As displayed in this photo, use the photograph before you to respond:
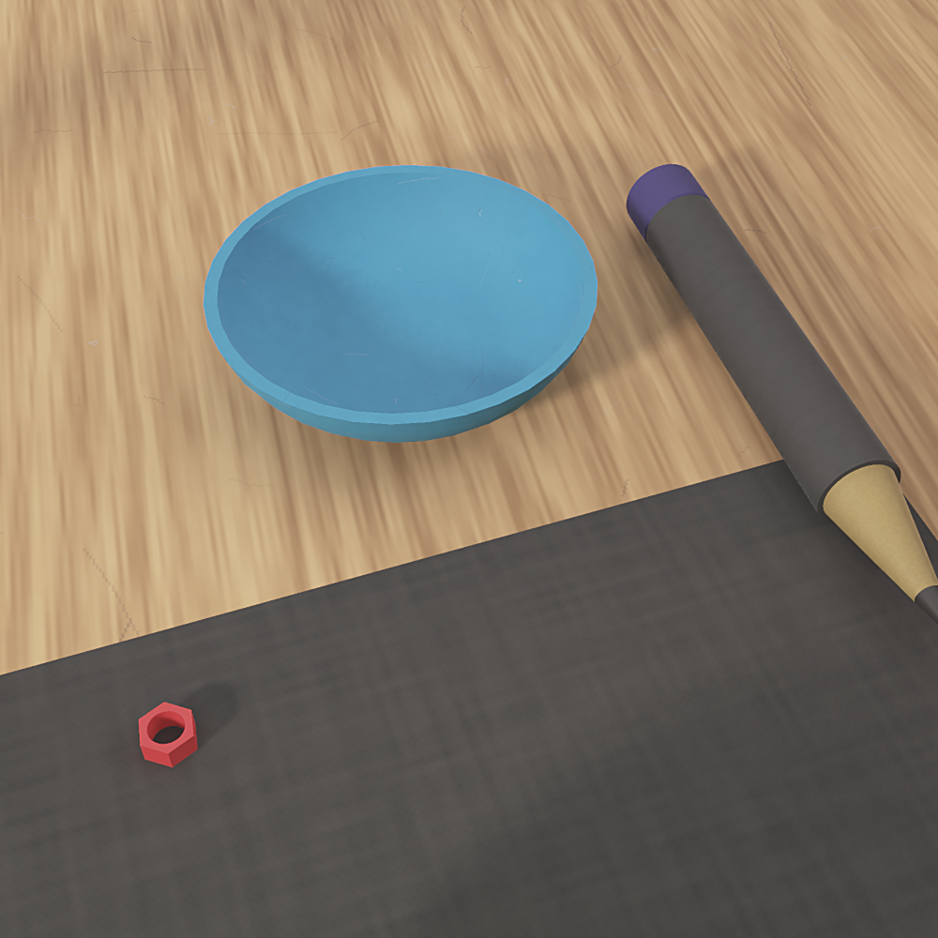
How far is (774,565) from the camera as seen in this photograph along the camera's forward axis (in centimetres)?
28.6

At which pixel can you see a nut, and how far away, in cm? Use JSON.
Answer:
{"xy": [163, 720], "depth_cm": 26.0}

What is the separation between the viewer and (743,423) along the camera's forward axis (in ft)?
1.03

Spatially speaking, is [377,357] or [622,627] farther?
[377,357]

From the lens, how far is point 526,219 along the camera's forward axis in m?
0.33

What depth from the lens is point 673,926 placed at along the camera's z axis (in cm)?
23.5

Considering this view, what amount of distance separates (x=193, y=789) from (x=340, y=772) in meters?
0.03

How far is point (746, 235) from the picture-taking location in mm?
358

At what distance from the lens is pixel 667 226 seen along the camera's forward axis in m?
0.34

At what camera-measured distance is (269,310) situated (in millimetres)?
326

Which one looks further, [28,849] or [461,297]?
[461,297]

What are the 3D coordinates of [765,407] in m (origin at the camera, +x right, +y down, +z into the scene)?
(0.064, -0.013, 0.300)

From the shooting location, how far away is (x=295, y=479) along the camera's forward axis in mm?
303

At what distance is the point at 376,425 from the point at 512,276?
7.0cm

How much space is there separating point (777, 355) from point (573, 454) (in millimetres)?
49

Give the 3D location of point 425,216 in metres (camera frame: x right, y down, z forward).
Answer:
(-0.011, -0.062, 0.342)

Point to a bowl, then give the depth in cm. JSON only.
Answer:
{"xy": [400, 301], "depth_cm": 33.6}

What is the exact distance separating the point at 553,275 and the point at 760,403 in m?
0.06

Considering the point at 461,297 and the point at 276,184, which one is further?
the point at 276,184
